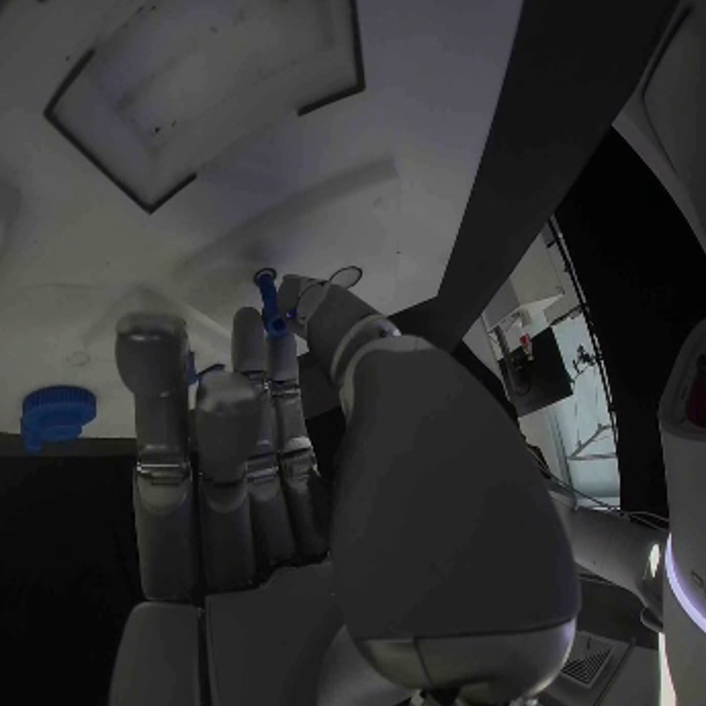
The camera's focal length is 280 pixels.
The point at x=181, y=283 and the point at x=578, y=332 differ in depth, and the closer of them is the point at x=181, y=283.
The point at x=256, y=170 has a depth from the camera of 0.089 m.
Measured from the camera, the point at x=350, y=187 is 0.110 m away.
Looking at the point at x=119, y=436 and the point at x=222, y=203, what sits nearer the lens is the point at x=222, y=203.
